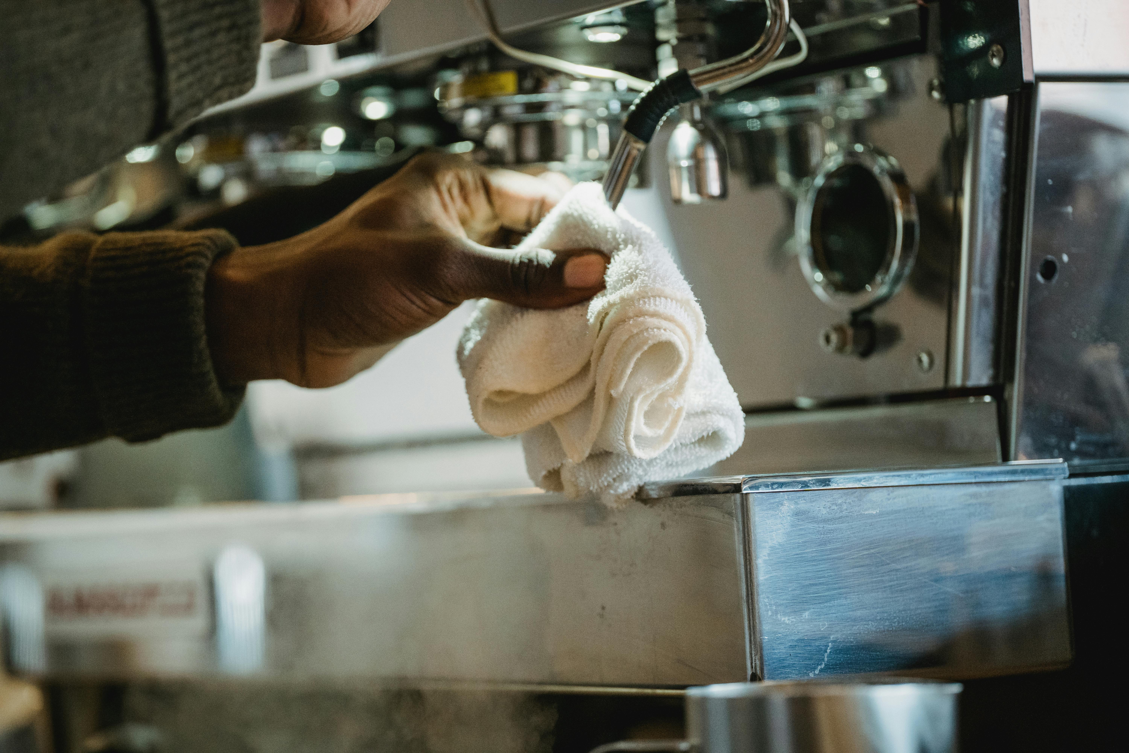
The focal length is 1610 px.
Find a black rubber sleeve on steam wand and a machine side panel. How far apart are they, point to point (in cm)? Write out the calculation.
Black rubber sleeve on steam wand: at (659, 104), depth ≈ 86.4 cm
Machine side panel: at (911, 580), depth ≈ 79.5 cm
Difference in the image plane ≈ 27.4 cm
Depth difference = 86.4 - 79.5 = 6.9 cm
Total distance = sqrt(difference in the image plane^2 + depth difference^2) = sqrt(27.4^2 + 6.9^2) = 28.3 cm
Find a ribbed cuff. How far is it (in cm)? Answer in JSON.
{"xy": [152, 332], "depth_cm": 87.1}
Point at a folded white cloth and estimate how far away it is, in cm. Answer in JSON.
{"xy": [603, 366], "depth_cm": 77.2}
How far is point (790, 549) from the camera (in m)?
0.767
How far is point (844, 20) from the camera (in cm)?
91.3
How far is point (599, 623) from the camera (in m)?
0.836
